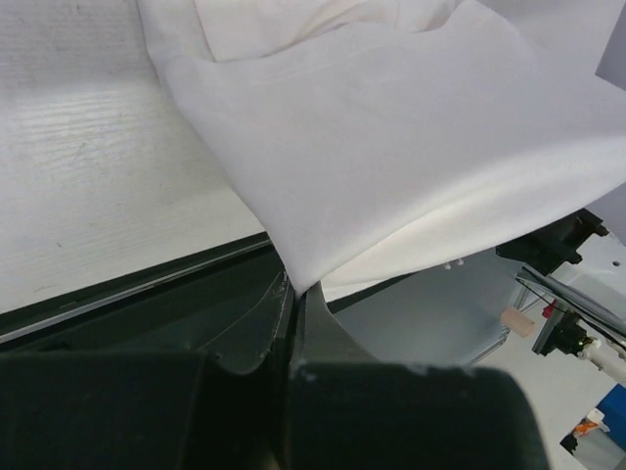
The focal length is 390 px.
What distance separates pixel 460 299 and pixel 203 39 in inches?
24.26

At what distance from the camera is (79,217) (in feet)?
0.860

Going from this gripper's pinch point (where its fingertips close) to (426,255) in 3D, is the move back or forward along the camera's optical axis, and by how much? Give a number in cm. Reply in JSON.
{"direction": "forward", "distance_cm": 4.8}

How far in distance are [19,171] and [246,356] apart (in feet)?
0.773

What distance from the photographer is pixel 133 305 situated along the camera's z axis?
32.2cm

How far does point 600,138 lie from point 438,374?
0.231m

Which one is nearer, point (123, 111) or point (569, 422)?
point (123, 111)

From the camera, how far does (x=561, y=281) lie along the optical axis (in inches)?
17.89

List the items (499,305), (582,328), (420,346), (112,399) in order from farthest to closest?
(582,328) > (499,305) > (420,346) > (112,399)

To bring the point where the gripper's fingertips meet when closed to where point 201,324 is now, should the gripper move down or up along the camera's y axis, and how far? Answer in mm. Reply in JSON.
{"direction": "down", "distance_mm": 66}

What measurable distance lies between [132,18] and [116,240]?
15.0 cm

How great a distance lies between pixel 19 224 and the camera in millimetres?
243

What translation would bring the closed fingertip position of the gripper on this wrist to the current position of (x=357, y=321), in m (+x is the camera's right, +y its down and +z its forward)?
(0.070, 0.098, 0.390)

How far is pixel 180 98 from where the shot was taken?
9.17 inches

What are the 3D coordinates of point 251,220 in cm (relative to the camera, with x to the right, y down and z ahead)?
(-5.3, -1.7, 34.7)

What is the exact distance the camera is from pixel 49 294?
27.7 centimetres

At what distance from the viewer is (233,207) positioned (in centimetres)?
32.8

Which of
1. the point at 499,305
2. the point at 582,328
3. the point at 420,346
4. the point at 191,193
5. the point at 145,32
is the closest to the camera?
the point at 145,32

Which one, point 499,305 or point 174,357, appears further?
point 499,305

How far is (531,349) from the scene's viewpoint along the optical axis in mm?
1320

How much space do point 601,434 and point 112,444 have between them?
3182 mm

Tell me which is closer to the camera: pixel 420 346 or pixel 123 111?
pixel 123 111

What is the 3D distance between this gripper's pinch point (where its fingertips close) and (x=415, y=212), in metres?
0.066

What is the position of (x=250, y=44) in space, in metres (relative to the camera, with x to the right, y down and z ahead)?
(-0.041, -0.134, 0.262)

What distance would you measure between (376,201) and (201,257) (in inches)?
8.18

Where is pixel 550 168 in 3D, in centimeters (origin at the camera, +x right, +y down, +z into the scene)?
(12.6, -3.7, 20.1)

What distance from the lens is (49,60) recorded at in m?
0.212
